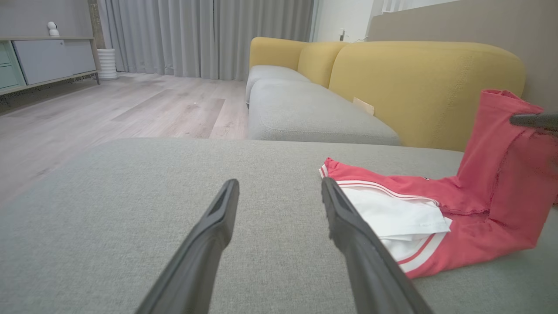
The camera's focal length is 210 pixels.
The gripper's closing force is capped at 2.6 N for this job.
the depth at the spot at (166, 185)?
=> 0.310 m
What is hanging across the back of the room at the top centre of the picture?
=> Grey curtains
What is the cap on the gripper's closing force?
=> The closing force is capped at 2.6 N.
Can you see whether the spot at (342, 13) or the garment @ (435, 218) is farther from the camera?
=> The spot at (342, 13)
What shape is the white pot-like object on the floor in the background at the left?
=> It is roughly cylindrical, like an upright tub.
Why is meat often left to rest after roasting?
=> Resting helps the meat hold on to its juices when it is sliced.
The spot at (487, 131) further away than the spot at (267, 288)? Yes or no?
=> Yes
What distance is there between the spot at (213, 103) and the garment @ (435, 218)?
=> 2.226 m
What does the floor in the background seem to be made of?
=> Light wood planks
